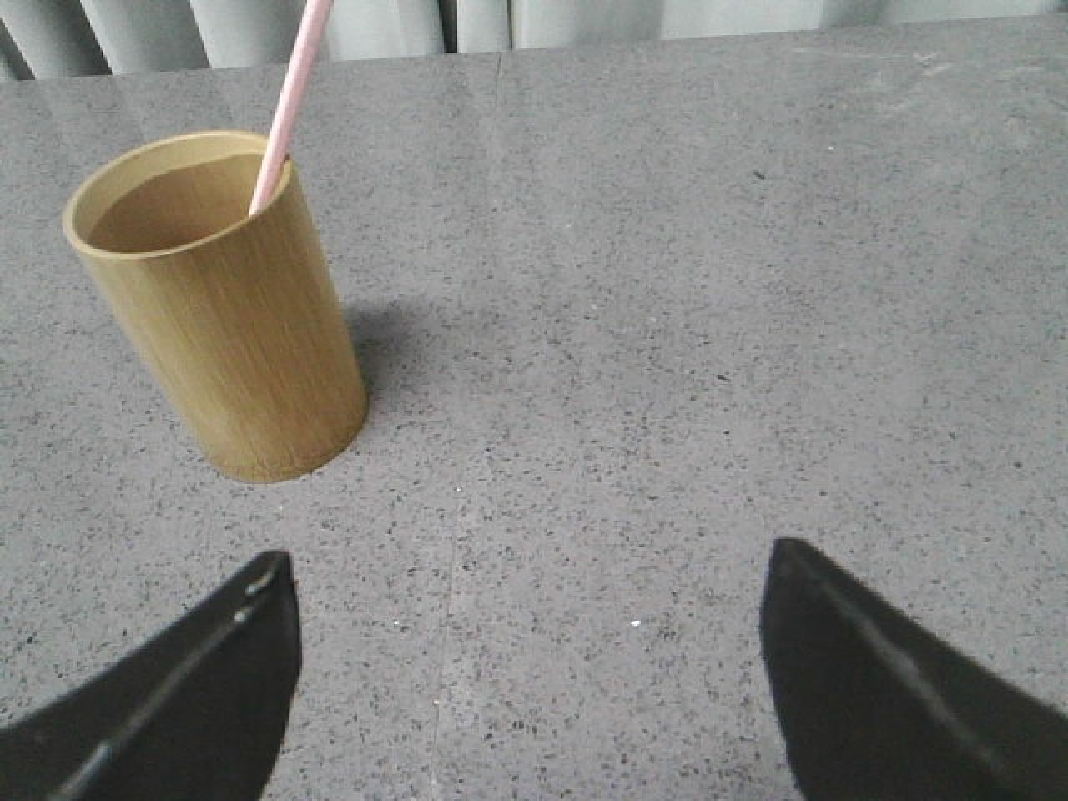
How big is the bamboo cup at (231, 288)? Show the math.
Physical size ≈ 14.4 cm
Edges: (147, 146), (331, 456)
Size in pixels = √((331 − 147)² + (456 − 146)²) = 360 px
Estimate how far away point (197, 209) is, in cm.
33.8
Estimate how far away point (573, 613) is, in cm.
31.0
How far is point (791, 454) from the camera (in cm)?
35.3
